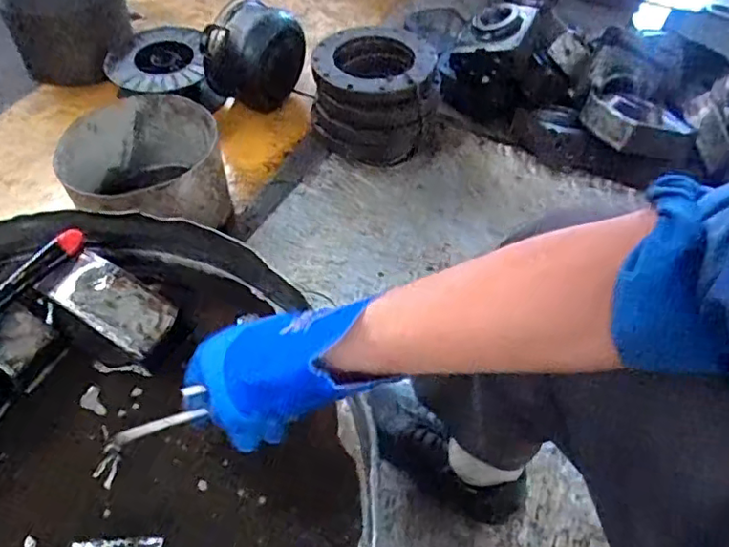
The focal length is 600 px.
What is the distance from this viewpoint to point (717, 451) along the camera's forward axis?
1.299 ft

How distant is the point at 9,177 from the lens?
1277 millimetres

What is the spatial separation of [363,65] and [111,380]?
41.26 inches

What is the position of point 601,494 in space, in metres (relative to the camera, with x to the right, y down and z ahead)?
(0.170, 0.158, 0.434)

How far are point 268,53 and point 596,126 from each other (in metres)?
0.77

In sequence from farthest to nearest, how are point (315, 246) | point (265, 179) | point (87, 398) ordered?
point (265, 179)
point (315, 246)
point (87, 398)

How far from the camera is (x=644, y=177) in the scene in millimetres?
1283

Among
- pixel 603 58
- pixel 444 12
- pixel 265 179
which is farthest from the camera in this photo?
pixel 444 12

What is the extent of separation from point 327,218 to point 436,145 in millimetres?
341

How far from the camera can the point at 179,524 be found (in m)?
0.51

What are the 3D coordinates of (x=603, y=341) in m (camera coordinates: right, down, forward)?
(0.143, 0.041, 0.361)

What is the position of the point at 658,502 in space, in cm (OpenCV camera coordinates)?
(20.3, 15.8, 41.8)

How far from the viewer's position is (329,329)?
1.322 ft

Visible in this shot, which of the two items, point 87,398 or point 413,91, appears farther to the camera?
point 413,91

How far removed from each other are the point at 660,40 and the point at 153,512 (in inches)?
65.83

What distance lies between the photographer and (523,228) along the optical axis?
1249mm

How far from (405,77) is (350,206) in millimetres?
301

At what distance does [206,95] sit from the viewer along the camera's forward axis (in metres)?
1.41

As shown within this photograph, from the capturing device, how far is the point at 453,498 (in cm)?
85.2

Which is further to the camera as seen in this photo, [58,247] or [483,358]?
[58,247]

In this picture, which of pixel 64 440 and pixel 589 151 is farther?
pixel 589 151

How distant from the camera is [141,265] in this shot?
2.333 feet

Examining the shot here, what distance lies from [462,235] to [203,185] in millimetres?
521
